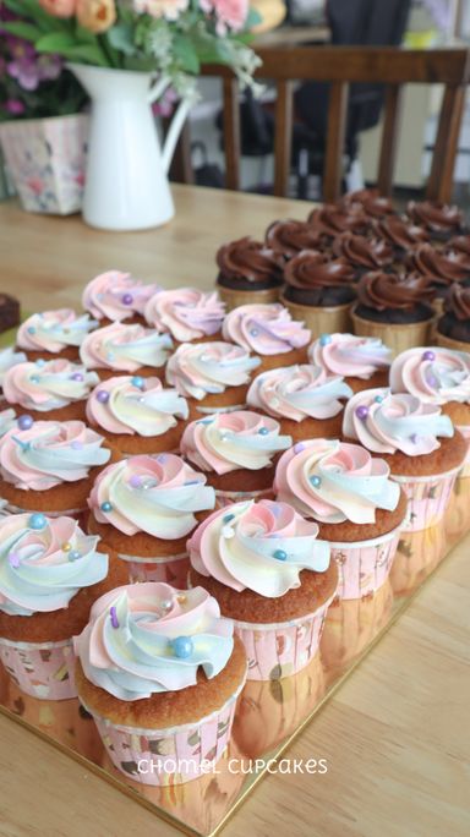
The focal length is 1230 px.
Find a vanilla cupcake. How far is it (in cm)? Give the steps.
Position in the image: (137, 414)
Edge pixels: (87, 401), (184, 427)
Size in the image = sqrt((184 - 87)^2 + (427 - 401)^2) = 100 px
True size: about 5.8 cm
Depth = focal length * true size / size in the image = 1230 * 5.8 / 100 = 71.3 cm
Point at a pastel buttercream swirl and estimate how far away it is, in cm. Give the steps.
Position in the image: (153, 640)
Edge pixels: (75, 651), (233, 628)
Size in the image = sqrt((233 - 75)^2 + (651 - 628)^2) = 160 px
True size: about 6.9 cm
Depth = focal length * true size / size in the image = 1230 * 6.9 / 160 = 53.0 cm
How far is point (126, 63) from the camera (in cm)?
107.5
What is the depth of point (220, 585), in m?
0.58
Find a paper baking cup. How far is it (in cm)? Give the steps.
Position in the image: (169, 747)
Edge pixels: (109, 756), (229, 738)
Size in the image = sqrt((229 - 109)^2 + (756 - 738)^2) = 121 px
True size: about 5.3 cm
Depth = focal length * true size / size in the image = 1230 * 5.3 / 121 = 53.9 cm
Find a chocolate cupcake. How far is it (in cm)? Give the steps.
Position in the image: (320, 291)
Edge pixels: (302, 251), (335, 331)
Size in the image = sqrt((335 - 302)^2 + (331 - 251)^2) = 87 px
True size: about 6.3 cm
Depth = focal length * true size / size in the image = 1230 * 6.3 / 87 = 89.1 cm
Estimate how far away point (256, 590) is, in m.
0.57
